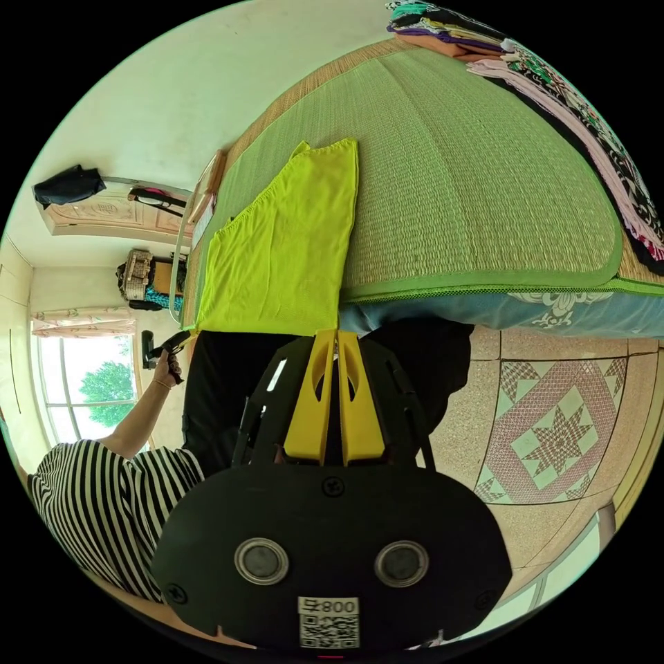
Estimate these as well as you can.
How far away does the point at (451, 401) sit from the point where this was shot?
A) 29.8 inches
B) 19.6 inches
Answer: A
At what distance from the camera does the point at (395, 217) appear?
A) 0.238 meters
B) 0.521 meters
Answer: A
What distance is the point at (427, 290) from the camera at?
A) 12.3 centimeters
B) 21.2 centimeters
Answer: B
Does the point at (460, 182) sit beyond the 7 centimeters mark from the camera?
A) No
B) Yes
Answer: B
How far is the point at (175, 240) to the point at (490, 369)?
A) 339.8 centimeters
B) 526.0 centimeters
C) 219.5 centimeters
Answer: A
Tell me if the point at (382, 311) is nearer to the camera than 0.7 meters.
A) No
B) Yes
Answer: B
